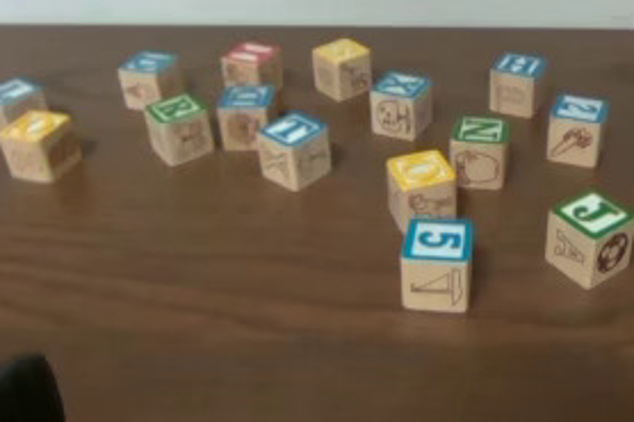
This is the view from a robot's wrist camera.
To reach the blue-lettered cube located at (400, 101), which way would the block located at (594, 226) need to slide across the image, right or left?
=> left
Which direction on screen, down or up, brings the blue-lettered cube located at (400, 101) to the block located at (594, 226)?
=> down
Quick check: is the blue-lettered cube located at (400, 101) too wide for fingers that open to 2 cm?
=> yep
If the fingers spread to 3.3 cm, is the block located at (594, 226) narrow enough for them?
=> nope
